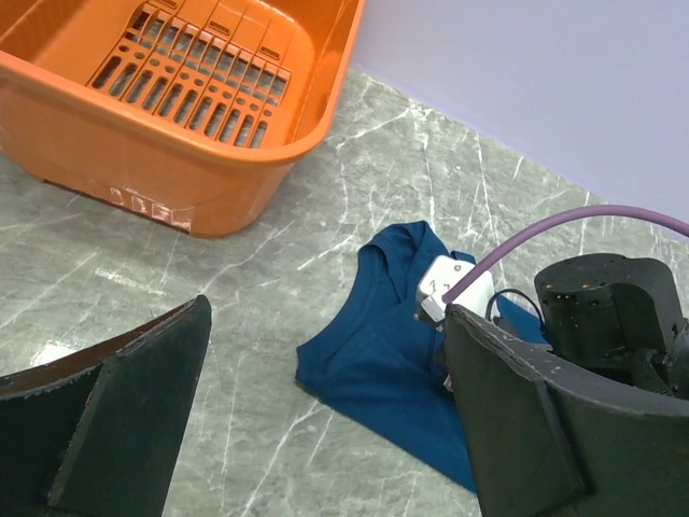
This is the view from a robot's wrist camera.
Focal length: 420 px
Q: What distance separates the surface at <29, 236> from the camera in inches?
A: 14
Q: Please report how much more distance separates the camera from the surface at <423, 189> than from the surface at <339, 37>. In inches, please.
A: 6
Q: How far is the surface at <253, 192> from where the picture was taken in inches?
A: 13
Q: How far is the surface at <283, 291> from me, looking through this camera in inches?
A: 17
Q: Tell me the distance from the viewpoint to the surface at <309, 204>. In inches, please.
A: 19
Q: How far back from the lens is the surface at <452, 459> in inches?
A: 16
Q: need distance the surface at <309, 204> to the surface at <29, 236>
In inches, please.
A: 10
